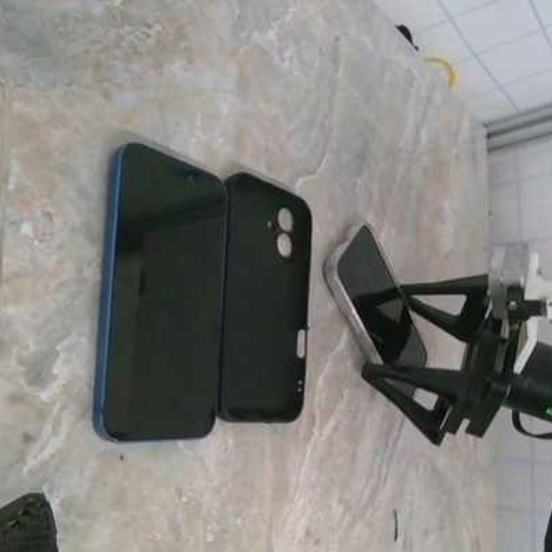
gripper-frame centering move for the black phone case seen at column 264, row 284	Left by 2.0 cm and down by 5.7 cm
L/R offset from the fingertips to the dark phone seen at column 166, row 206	Left by 6.7 cm
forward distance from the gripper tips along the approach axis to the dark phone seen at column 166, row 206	20.8 cm
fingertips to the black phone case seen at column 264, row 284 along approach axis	24.9 cm
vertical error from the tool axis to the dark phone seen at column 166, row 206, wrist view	Up by 0.3 cm
